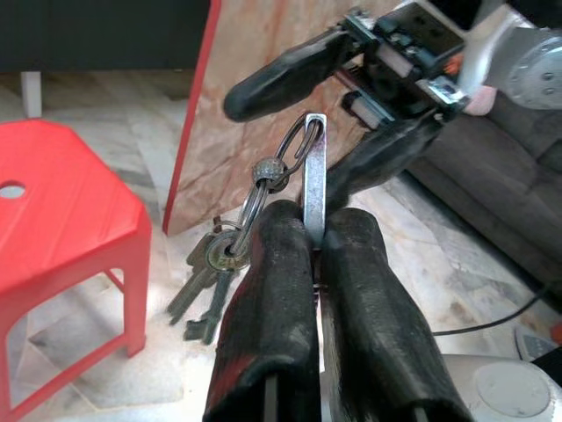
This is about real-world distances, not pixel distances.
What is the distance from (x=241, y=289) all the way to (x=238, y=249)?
0.05 m

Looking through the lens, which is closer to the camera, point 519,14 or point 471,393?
point 519,14

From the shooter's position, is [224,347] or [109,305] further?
[109,305]

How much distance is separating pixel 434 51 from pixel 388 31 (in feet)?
0.08

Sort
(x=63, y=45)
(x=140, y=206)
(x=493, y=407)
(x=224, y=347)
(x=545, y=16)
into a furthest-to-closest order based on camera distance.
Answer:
(x=63, y=45), (x=140, y=206), (x=493, y=407), (x=545, y=16), (x=224, y=347)

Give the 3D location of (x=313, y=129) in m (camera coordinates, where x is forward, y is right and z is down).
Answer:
(0.100, 0.008, -0.023)

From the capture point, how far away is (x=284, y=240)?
80mm

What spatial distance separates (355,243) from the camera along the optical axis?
0.08 m

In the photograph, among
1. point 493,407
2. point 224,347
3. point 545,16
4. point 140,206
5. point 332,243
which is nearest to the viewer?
point 224,347

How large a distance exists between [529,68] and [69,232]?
1.679ft

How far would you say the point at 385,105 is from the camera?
0.609 feet

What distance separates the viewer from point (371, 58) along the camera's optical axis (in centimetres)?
18.0

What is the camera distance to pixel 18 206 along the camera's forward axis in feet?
1.51

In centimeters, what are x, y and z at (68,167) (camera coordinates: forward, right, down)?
(53.6, -33.1, -6.5)

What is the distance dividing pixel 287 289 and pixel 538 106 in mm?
252

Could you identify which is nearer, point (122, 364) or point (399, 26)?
point (399, 26)

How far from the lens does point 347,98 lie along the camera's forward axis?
0.20 meters

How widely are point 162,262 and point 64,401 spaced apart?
39.3 cm

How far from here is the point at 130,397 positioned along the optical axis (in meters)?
0.75

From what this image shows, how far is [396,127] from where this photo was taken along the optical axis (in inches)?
6.38

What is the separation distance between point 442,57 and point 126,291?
57.9cm

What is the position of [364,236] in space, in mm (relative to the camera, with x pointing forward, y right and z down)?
(84, 19, 6)

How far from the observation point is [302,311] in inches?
2.38
